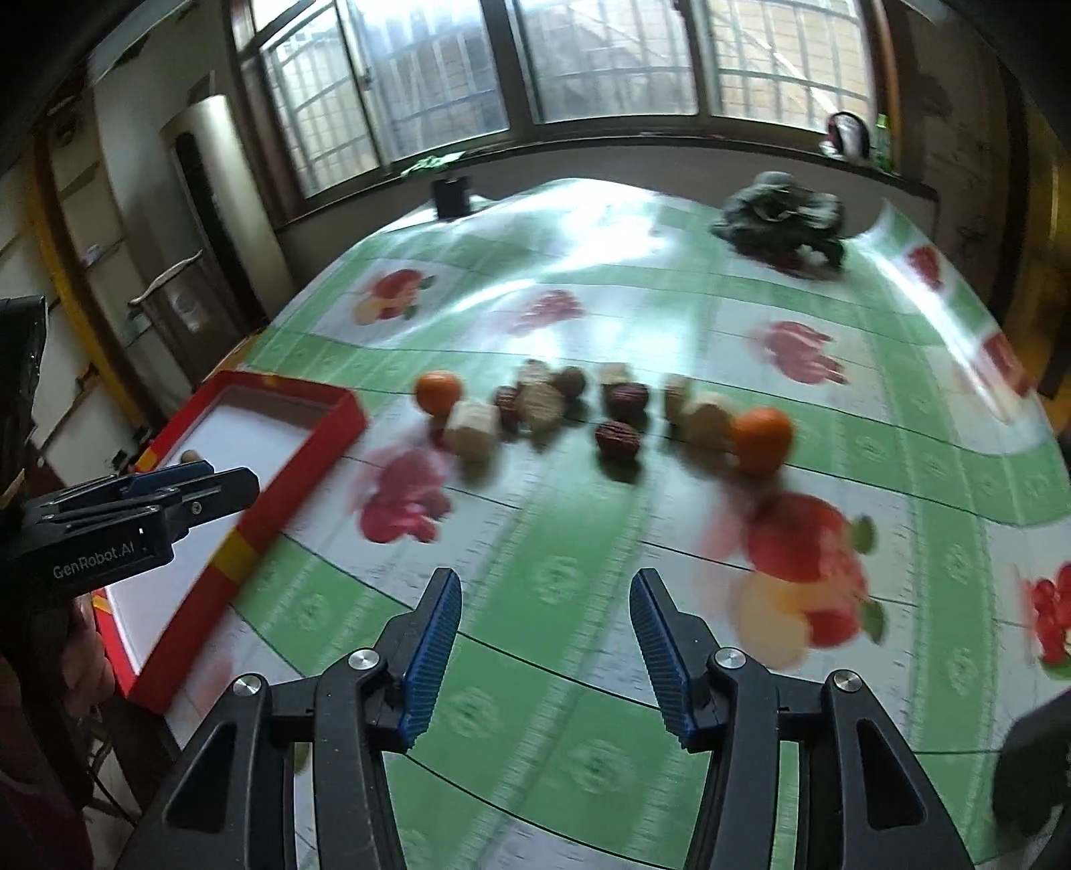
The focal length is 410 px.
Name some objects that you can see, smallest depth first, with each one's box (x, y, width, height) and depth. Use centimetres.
orange fruit: [730, 408, 64, 68], 17.4 cm
dried red date: [594, 421, 47, 41], 20.6 cm
dried red date: [606, 382, 43, 40], 22.5 cm
dried red date: [492, 386, 27, 46], 24.6 cm
orange fruit: [413, 371, 50, 46], 25.1 cm
dark green figurine: [711, 171, 134, 98], 35.1 cm

